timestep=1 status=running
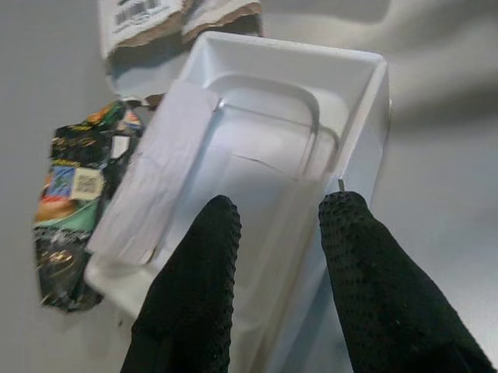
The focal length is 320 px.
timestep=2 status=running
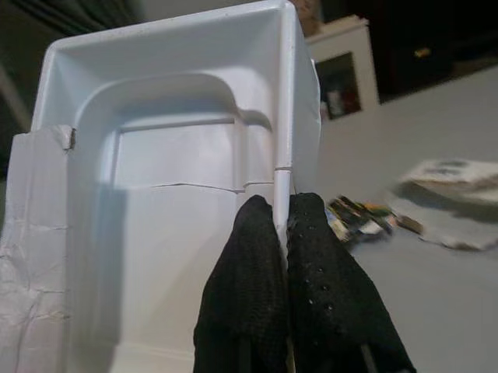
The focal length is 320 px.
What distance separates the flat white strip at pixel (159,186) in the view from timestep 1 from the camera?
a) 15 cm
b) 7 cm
a
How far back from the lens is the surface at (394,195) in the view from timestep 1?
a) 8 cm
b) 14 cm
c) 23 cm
b
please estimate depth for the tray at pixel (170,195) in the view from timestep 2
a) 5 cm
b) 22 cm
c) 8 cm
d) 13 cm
d
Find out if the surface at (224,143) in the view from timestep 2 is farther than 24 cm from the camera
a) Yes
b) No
b
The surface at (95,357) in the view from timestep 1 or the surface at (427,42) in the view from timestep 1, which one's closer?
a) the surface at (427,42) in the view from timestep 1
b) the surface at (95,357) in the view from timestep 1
a
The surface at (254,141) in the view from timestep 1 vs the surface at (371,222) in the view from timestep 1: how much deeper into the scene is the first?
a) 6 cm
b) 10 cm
b
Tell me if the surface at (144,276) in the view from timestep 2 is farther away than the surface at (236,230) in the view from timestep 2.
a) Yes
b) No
a
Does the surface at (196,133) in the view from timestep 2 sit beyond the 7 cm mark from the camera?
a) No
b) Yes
b
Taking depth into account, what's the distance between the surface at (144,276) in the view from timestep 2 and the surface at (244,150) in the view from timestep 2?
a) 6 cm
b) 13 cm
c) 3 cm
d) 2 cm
a
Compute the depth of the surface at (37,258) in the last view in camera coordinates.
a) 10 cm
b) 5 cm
a
